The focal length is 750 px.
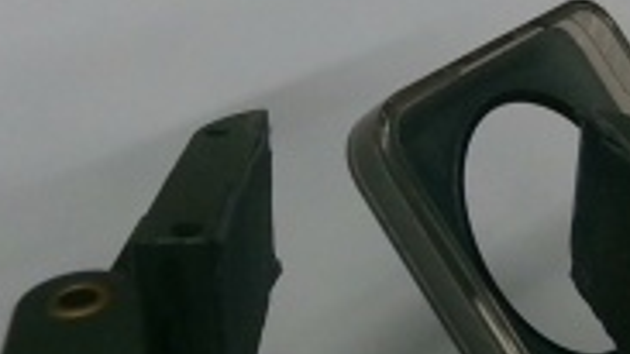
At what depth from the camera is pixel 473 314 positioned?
98mm

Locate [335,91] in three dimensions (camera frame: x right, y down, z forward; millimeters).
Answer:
(7, -29, 249)

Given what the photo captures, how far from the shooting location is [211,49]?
251 millimetres

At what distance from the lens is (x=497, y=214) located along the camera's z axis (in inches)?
9.25

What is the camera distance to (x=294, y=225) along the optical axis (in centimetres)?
22.5

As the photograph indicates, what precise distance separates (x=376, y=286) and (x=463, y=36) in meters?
0.102

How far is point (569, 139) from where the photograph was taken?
0.827ft

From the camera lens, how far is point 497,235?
0.760 ft

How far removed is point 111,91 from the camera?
23.9 cm

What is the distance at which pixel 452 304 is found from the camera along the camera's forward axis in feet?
0.325

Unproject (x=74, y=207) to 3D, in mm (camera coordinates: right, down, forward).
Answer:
(-68, 8, 220)

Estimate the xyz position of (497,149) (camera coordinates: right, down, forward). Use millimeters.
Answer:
(61, -9, 247)

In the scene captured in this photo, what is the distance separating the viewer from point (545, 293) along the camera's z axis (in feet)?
0.737
